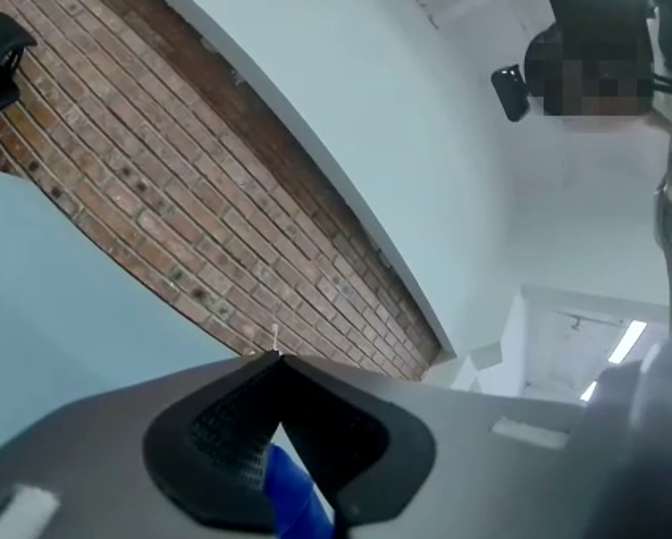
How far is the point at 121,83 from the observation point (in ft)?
1.230

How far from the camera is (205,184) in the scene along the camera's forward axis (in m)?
0.599

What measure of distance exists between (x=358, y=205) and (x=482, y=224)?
104.5cm

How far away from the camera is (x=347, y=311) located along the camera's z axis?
1047mm

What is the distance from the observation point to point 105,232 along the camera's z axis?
1.463 ft

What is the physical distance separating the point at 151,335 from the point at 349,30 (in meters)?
1.243

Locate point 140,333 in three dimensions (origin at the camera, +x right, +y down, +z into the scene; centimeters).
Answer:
(-50.3, 18.9, 49.7)

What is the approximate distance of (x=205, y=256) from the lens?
0.638 m

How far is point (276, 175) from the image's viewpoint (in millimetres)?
739

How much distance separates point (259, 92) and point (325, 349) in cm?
99.5

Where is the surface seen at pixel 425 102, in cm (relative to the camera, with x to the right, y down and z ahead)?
(45.8, -76.1, 97.8)

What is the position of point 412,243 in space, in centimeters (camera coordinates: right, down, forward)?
(32.6, -10.6, 102.3)

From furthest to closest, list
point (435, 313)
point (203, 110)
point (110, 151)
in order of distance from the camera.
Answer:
point (435, 313) → point (203, 110) → point (110, 151)

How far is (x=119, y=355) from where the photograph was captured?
44.3cm

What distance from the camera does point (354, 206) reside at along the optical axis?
2.920 feet

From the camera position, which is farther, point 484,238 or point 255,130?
point 484,238

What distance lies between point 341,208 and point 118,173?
30.55 inches

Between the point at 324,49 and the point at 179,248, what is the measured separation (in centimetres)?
80.5

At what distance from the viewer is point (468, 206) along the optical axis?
1309mm

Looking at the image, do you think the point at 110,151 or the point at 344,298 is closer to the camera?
the point at 110,151

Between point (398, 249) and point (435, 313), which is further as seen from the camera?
point (435, 313)

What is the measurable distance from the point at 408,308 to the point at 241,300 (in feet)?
3.015

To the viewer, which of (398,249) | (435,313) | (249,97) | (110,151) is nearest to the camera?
(110,151)
